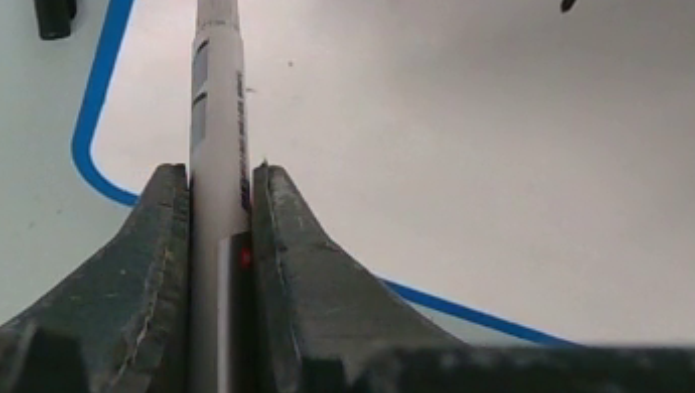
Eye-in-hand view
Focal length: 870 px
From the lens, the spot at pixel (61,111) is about 28 cm away.
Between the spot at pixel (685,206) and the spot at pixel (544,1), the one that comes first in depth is the spot at pixel (544,1).
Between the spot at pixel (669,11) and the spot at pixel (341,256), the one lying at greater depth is the spot at pixel (669,11).
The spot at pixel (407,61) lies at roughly 22 cm from the camera.
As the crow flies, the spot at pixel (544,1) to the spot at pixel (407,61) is 4 cm.
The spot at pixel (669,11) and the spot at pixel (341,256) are 13 cm apart.
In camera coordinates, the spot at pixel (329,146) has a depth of 24 cm.
